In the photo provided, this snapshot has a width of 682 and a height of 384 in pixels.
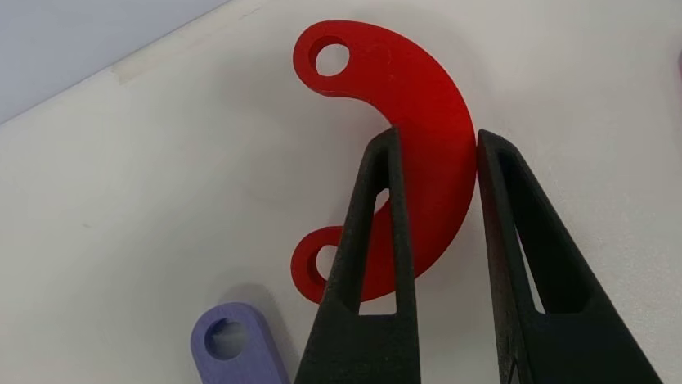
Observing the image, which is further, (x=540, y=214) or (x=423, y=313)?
(x=423, y=313)

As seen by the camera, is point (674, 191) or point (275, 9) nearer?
point (674, 191)

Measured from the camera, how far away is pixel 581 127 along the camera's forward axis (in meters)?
0.14

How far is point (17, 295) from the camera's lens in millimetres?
152

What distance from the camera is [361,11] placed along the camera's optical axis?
157 millimetres

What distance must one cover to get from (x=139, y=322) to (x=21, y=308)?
0.03 m

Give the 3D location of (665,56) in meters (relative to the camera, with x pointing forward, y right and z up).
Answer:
(0.144, 0.096, 0.040)

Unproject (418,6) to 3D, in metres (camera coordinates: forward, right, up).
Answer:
(0.155, 0.024, 0.056)

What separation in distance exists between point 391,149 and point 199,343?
6.8 cm

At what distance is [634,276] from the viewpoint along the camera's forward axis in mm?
134

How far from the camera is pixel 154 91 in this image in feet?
0.52

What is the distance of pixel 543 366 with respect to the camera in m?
0.07

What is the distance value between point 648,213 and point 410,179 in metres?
0.07

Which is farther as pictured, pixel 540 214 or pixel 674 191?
pixel 674 191

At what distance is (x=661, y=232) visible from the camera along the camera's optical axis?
13.5cm

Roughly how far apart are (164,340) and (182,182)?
0.04m

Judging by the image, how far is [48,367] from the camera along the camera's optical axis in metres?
0.15

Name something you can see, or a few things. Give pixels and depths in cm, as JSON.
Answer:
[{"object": "short purple bar", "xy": [243, 379], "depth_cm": 13.4}, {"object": "red curve", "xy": [423, 148], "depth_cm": 12.5}]
